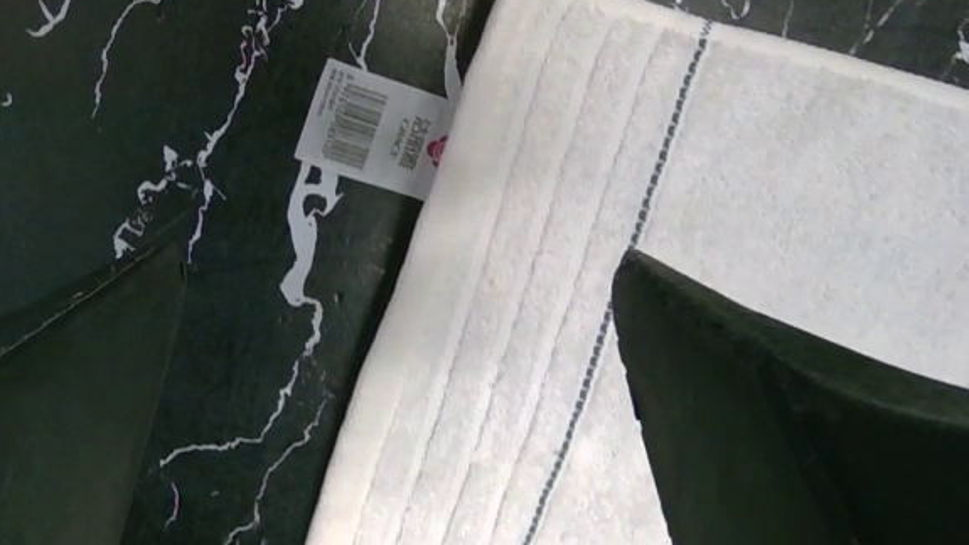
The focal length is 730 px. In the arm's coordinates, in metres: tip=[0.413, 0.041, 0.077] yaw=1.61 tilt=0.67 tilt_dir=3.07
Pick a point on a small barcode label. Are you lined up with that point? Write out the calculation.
Small barcode label: pixel (354, 125)
Where the gripper would land, going straight down: (380, 195)
Error right in the picture ≈ -0.007 m
Error up in the picture ≈ 0.020 m
Picture right, in the arm's axes = (cos(yaw), sin(yaw)) = (cos(1.61), sin(1.61)) = (-0.039, 0.999)
Picture up, in the arm's axes = (-sin(yaw), cos(yaw)) = (-0.999, -0.039)
Move = error right · picture right + error up · picture up = -0.007 · (-0.039, 0.999) + 0.020 · (-0.999, -0.039) = (-0.020, -0.008) m
Target = tip + move = (0.413, 0.041) + (-0.020, -0.008) = (0.393, 0.033) m
Distance to move = √((-0.020)² + (-0.008)²) = 0.022 m
Lined up (within 0.02 m)? 0.022 ≥ 0.02, so no
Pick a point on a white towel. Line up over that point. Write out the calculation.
White towel: pixel (900, 210)
Where the gripper would land, going straight down: (380, 195)
Error right in the picture ≈ 0.159 m
Error up in the picture ≈ -0.008 m
Picture right, in the arm's axes = (cos(yaw), sin(yaw)) = (cos(1.61), sin(1.61)) = (-0.039, 0.999)
Picture up, in the arm's axes = (-sin(yaw), cos(yaw)) = (-0.999, -0.039)
Move = error right · picture right + error up · picture up = 0.159 · (-0.039, 0.999) + (-0.008) · (-0.999, -0.039) = (0.002, 0.159) m
Target = tip + move = (0.413, 0.041) + (0.002, 0.159) = (0.415, 0.200) m
Distance to move = √(0.002² + 0.159²) = 0.159 m
Lined up to begin with (within 0.02 m)? 0.159 ≥ 0.02, so no
